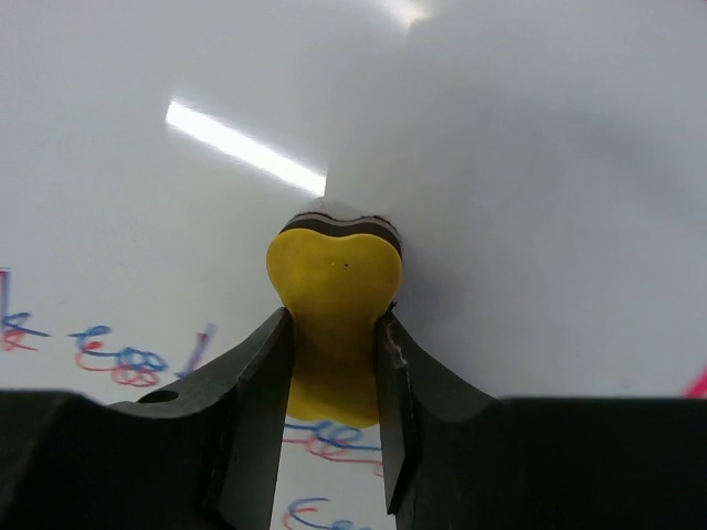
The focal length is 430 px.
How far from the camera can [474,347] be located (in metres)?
0.181

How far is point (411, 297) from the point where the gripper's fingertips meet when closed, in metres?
0.036

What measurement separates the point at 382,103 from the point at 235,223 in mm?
66

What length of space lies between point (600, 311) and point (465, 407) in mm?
112

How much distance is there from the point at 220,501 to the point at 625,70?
0.524ft

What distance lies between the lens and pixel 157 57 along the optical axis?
5.03 inches

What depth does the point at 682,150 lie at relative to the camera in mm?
134

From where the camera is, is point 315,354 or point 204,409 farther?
point 315,354

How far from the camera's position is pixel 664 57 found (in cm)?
12.9

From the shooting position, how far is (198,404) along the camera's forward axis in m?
0.071

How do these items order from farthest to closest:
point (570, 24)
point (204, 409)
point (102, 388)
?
point (102, 388)
point (570, 24)
point (204, 409)

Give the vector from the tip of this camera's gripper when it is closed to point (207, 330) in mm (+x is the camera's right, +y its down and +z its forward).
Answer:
(-54, 8, 27)

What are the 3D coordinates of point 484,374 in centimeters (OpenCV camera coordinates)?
(5.6, 4.4, 18.4)

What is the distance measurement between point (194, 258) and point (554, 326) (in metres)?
0.140

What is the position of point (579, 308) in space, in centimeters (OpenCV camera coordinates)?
(8.4, 1.4, 16.0)

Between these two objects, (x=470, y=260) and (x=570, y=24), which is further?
(x=470, y=260)

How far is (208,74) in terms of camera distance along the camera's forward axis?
12.8cm

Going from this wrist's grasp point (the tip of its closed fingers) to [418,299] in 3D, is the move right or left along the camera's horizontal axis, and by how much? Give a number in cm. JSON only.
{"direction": "right", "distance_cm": 3.2}

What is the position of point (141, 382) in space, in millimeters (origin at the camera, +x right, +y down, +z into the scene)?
(-92, 48, 187)

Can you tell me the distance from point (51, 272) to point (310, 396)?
0.379 ft

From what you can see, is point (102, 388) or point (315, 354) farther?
point (102, 388)

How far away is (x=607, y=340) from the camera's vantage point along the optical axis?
158 millimetres

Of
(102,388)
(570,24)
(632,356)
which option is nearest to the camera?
(570,24)

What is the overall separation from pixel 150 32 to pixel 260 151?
0.045 meters

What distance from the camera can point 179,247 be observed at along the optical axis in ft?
0.533

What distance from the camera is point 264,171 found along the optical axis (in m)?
0.144

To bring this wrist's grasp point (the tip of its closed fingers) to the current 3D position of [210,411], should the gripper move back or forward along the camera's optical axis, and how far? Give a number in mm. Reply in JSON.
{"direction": "back", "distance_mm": 82}
